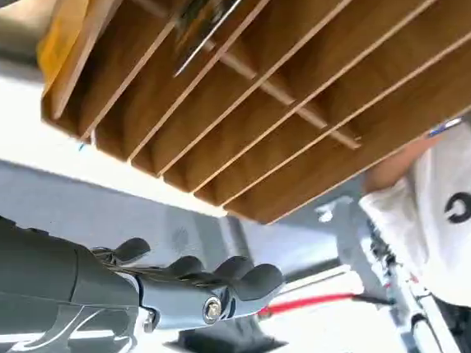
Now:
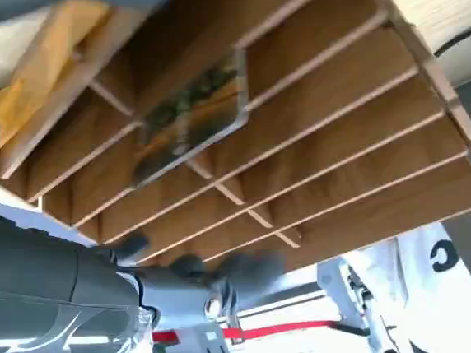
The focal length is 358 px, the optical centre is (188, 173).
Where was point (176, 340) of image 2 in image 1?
hidden
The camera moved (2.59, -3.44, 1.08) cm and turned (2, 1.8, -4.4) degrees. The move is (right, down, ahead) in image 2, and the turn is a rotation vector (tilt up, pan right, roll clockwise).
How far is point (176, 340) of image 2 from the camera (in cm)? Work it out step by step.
Match in image 1: hidden, so can't triangulate
Estimated depth ~ 137.4 cm
